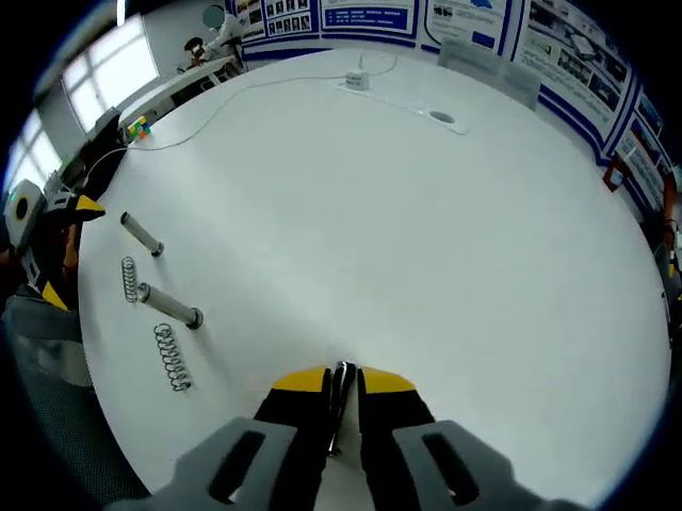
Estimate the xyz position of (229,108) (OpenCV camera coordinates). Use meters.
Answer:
(-0.226, -0.304, 0.319)

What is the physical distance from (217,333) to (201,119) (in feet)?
1.397

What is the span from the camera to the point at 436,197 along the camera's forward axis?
7.39 inches

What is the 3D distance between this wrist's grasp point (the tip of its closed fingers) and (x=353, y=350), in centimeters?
0.9

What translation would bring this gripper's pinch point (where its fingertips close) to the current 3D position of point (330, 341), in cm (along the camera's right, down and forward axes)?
(-1.3, -1.4, 0.7)

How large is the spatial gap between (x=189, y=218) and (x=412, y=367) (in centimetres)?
23.3

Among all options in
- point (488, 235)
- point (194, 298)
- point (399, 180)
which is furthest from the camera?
point (399, 180)

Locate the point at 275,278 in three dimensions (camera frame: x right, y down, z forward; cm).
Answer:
(-4.9, 1.1, 15.2)

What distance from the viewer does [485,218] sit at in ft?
0.581

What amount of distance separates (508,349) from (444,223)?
115 millimetres

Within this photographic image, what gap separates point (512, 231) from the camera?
0.561 ft

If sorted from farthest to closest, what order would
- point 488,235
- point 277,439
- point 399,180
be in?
point 399,180 > point 488,235 > point 277,439

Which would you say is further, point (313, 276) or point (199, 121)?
point (199, 121)

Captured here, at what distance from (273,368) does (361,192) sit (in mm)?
155

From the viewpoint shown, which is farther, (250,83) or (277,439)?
(250,83)

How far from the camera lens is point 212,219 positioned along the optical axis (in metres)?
0.180

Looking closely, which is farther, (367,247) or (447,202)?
(447,202)

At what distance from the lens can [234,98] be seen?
34.8 cm

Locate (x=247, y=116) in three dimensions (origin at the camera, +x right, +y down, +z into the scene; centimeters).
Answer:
(-15.9, -23.9, 28.4)

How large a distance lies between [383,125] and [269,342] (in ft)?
0.911

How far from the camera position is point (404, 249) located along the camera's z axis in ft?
0.531

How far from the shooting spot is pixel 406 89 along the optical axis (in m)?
0.336

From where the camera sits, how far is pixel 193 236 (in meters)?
0.171

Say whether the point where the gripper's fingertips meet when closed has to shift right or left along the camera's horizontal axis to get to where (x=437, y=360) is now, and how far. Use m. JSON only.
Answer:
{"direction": "right", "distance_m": 0.054}

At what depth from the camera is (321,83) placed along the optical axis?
0.349 meters

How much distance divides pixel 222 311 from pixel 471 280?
18.3cm

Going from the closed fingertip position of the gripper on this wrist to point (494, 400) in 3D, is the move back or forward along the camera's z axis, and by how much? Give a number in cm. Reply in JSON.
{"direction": "back", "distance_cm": 1.9}
